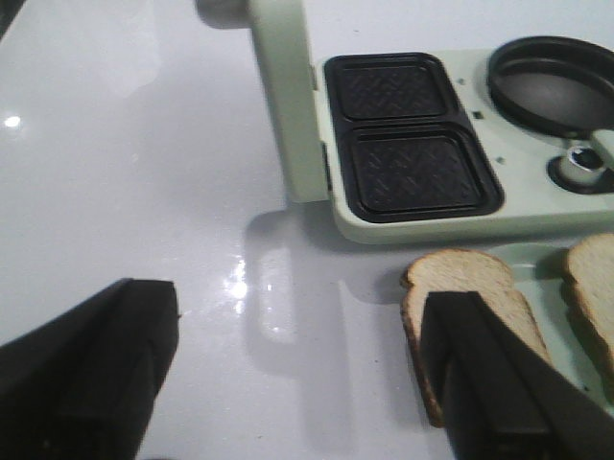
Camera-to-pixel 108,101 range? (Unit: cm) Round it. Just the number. 59
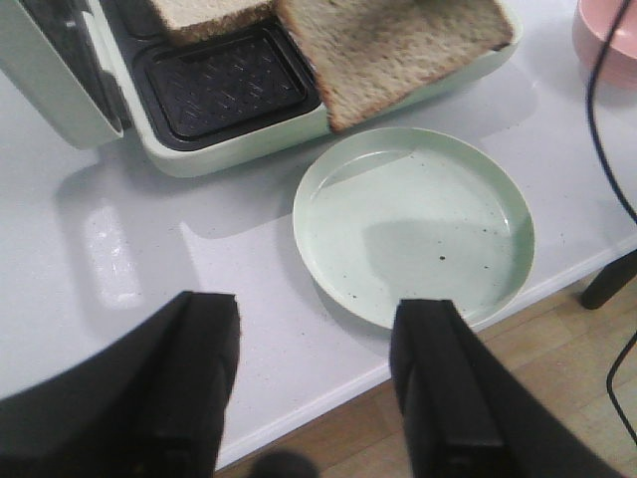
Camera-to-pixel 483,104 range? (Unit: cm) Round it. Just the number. 47
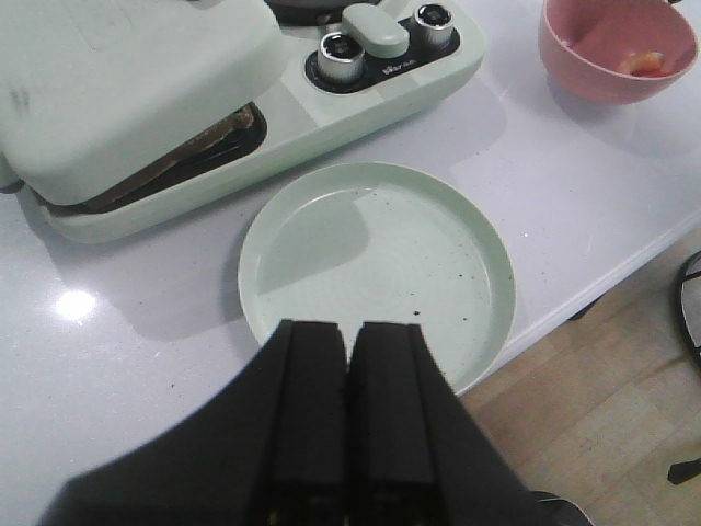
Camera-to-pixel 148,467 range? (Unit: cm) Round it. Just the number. 7
